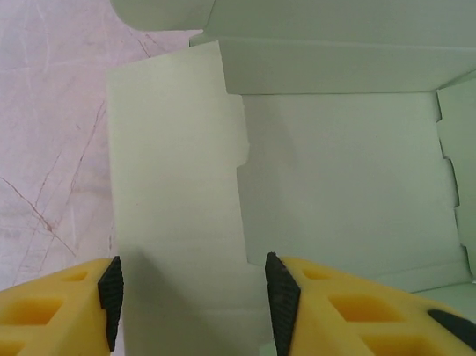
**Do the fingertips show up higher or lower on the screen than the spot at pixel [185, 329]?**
higher

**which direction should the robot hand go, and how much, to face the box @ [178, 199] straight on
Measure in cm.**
0.5 cm left and 1.7 cm up

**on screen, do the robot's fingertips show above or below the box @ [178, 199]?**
below

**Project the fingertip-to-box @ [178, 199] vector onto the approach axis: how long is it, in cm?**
1.2 cm

